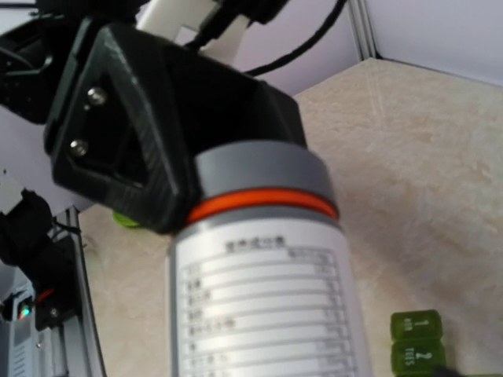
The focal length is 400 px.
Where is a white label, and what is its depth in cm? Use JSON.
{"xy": [268, 300], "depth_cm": 8.2}
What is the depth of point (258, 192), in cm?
9.6
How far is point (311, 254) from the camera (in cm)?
8.9
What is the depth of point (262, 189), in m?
0.096
